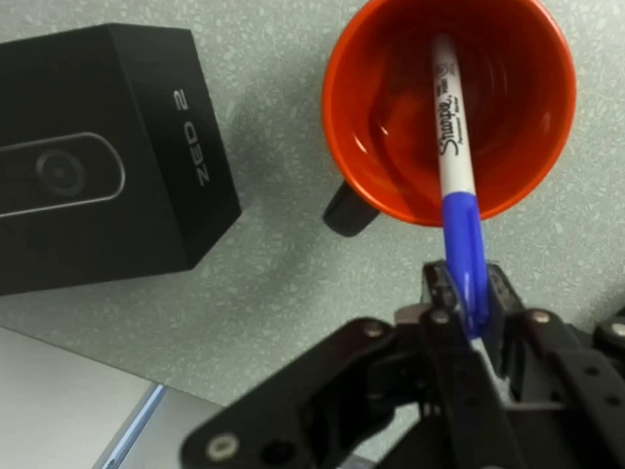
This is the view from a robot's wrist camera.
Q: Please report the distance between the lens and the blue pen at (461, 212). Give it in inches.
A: It's roughly 6.6 inches from the lens.
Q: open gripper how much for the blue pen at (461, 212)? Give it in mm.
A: Around 12 millimeters across.
